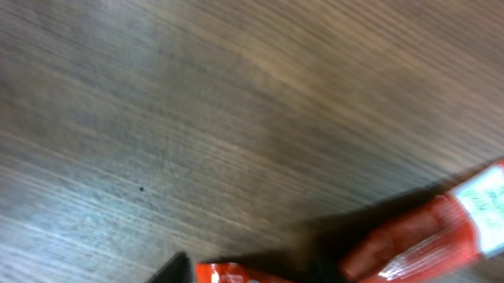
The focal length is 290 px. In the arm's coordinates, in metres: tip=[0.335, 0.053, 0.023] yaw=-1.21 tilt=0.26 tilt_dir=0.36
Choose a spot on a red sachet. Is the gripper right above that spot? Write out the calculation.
Red sachet: pixel (477, 221)
Going straight down, the gripper lands at: (249, 224)
Gap right in the image ≈ 0.093 m
Gap up in the image ≈ 0.006 m
Image right, in the arm's axes = (cos(yaw), sin(yaw)) = (cos(-1.21), sin(-1.21)) = (0.353, -0.936)
Image up, in the arm's axes = (-sin(yaw), cos(yaw)) = (0.936, 0.353)
Move = gap right · image right + gap up · image up = 0.093 · (0.353, -0.936) + 0.006 · (0.936, 0.353) = (0.038, -0.085) m
Goal = tip + move = (0.335, 0.053) + (0.038, -0.085) = (0.373, -0.032) m
Length of the move = √(0.038² + (-0.085)²) = 0.093 m
Lined up (within 0.02 m)? 0.093 ≥ 0.02, so no
